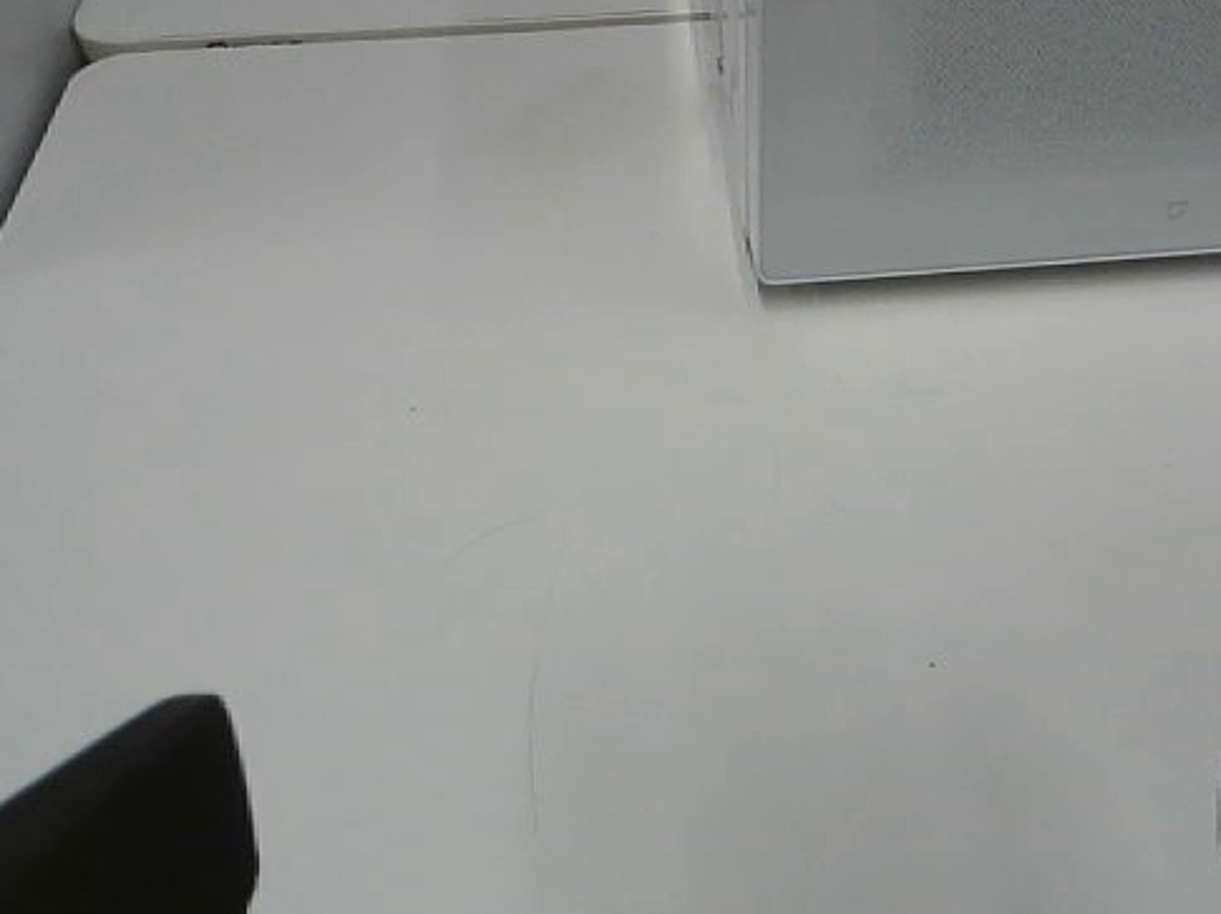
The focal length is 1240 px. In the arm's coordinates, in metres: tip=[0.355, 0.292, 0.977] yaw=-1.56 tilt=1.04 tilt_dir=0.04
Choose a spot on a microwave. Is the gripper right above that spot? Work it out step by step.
Microwave: pixel (950, 107)
Going straight down, the gripper lands: below the image
Offset right in the image ≈ 0.075 m
Offset up in the image ≈ 0.354 m
Image right, in the arm's axes = (cos(yaw), sin(yaw)) = (cos(-1.56), sin(-1.56)) = (0.011, -1.000)
Image up, in the arm's axes = (-sin(yaw), cos(yaw)) = (1.000, 0.011)
Move = offset right · image right + offset up · image up = 0.075 · (0.011, -1.000) + 0.354 · (1.000, 0.011) = (0.355, -0.071) m
Target = tip + move = (0.355, 0.292) + (0.355, -0.071) = (0.710, 0.221) m
Length of the move = √(0.355² + (-0.071)²) = 0.362 m
Lined up (within 0.02 m)? 0.362 ≥ 0.02, so no
